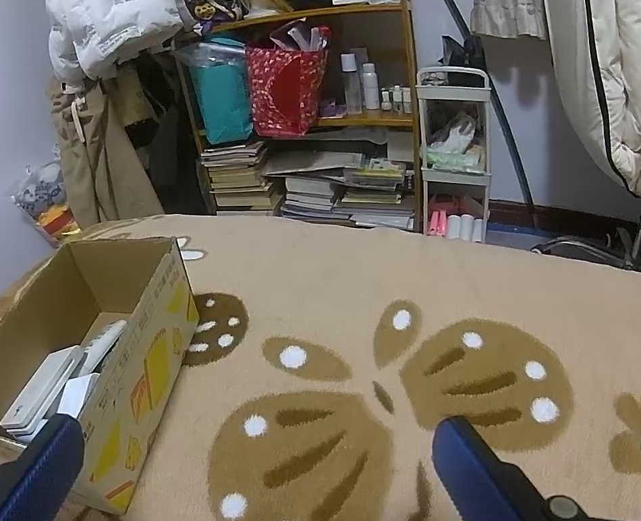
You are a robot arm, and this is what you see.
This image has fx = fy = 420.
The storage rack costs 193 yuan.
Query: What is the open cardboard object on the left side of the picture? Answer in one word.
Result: Box
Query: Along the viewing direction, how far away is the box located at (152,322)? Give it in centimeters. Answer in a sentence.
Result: It's roughly 32.7 centimetres from the lens.
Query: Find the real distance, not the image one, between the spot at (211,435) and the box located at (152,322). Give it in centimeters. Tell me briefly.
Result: Close to 11.0 centimetres.
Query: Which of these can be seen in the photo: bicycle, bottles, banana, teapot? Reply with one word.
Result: Bottles
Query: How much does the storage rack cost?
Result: The storage rack costs 193 yuan.
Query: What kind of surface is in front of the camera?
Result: It is a soft tan blanket with a brown butterfly pattern and white spots.
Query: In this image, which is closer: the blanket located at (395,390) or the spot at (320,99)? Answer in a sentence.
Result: The blanket located at (395,390) is nearer the lens.
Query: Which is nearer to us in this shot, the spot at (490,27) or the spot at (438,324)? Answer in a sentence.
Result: The spot at (438,324) is closest.
